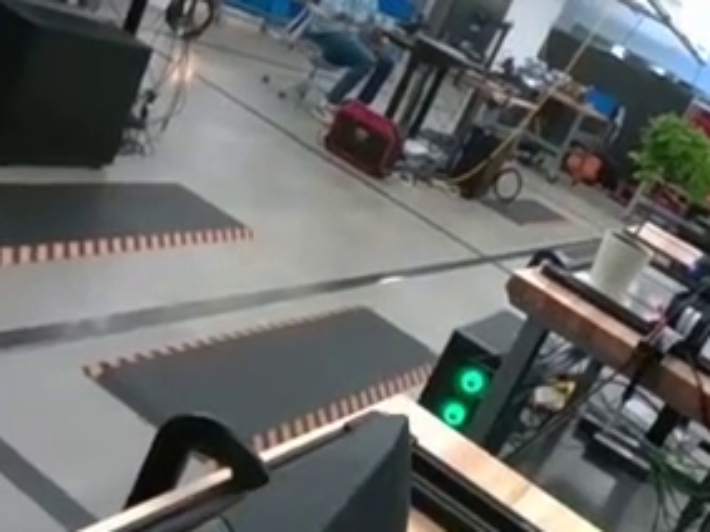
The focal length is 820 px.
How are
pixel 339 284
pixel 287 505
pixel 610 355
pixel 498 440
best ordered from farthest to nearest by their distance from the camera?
pixel 339 284 > pixel 498 440 > pixel 610 355 > pixel 287 505

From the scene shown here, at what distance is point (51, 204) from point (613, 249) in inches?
91.28

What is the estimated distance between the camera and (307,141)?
19.253 ft

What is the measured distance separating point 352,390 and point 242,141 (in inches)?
108.77

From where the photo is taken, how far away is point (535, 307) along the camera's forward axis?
1.830 meters

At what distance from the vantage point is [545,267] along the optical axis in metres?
1.987

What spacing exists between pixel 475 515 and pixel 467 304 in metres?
3.501

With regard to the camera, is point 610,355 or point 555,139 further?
point 555,139

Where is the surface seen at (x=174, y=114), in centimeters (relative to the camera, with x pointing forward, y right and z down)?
(528.1, -103.8, -90.2)

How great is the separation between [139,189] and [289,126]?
7.126 ft

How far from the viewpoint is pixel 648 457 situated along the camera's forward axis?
2.643 meters

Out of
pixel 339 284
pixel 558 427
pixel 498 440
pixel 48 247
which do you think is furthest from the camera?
pixel 339 284

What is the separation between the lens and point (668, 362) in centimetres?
167.8

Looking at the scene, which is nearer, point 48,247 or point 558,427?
point 558,427

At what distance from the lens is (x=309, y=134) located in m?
6.026

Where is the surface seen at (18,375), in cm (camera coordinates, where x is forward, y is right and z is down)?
(236.4, -86.3, 29.5)

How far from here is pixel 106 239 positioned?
3.354 m

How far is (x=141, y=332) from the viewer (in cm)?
280.6

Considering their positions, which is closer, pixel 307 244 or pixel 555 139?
pixel 307 244

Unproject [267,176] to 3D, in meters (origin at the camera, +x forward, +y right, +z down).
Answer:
(4.904, -0.469, -0.502)

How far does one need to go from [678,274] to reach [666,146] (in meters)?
0.339

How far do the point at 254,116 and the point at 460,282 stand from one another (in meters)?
2.144

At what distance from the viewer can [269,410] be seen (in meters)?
2.642
